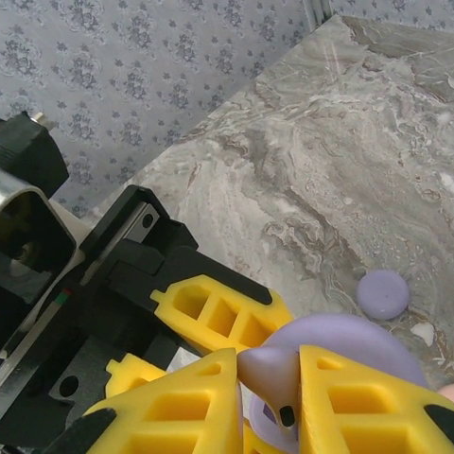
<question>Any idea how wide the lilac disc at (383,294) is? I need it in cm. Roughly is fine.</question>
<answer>5</answer>
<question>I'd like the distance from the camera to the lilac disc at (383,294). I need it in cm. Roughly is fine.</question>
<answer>35</answer>
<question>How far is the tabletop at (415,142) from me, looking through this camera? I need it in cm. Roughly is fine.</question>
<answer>47</answer>
